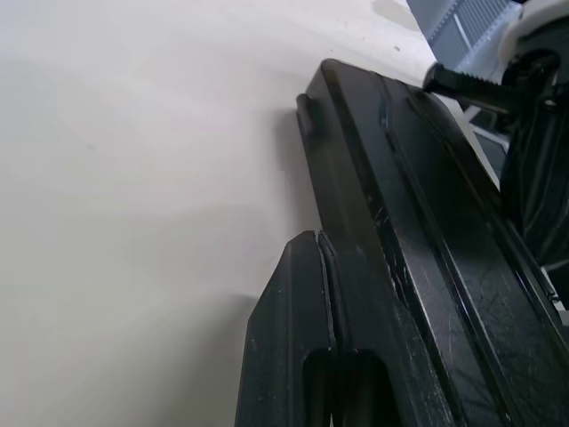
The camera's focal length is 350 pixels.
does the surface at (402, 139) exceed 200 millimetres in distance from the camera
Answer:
Nope
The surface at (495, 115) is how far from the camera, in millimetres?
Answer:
169 millimetres
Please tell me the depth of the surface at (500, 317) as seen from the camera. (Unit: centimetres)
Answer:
9.7 centimetres
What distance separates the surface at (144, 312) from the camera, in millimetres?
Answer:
91 millimetres
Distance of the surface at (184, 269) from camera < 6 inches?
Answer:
Yep
